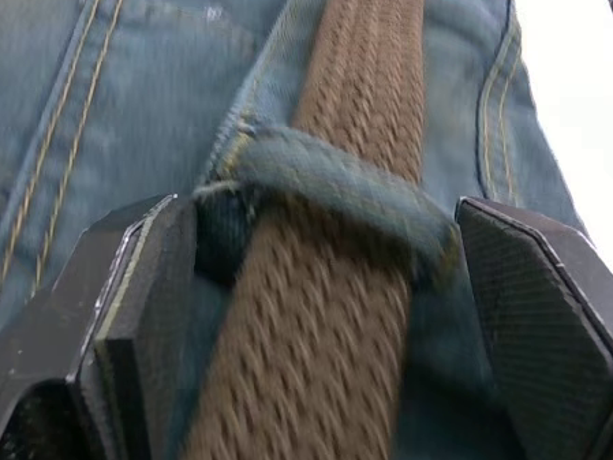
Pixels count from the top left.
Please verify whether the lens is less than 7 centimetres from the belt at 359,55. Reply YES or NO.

NO

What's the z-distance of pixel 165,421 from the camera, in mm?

That's 70 millimetres.

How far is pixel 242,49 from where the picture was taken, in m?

Estimated at 0.158 metres.

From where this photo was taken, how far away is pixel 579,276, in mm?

Somewhere near 66 millimetres.

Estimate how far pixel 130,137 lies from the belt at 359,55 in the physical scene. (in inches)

It's about 2.4 inches.

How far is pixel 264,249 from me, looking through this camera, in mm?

That's 92 millimetres.

